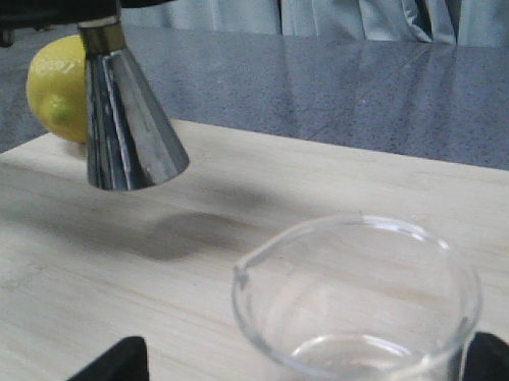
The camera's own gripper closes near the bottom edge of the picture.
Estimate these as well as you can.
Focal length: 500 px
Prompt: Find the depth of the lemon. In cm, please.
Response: 28.2 cm

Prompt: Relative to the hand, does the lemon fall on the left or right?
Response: left

